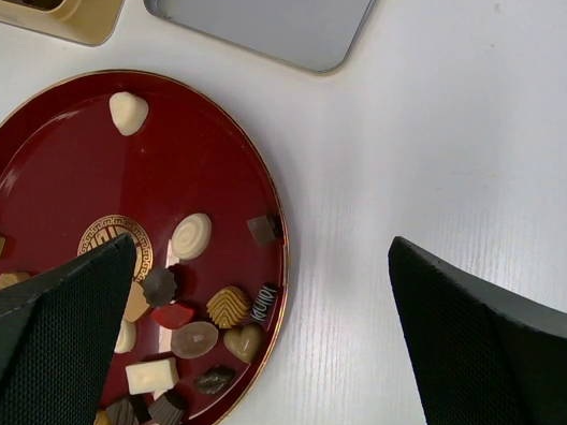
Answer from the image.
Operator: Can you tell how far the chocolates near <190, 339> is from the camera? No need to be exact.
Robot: Approximately 31 cm
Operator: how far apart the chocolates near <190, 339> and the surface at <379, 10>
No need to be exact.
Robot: Approximately 28 cm
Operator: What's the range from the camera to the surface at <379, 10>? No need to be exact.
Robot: Approximately 31 cm
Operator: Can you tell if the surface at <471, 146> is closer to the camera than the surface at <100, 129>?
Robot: Yes
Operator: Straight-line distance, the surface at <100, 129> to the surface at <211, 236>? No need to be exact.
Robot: Approximately 14 cm
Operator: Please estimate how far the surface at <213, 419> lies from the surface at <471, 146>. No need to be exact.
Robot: Approximately 26 cm
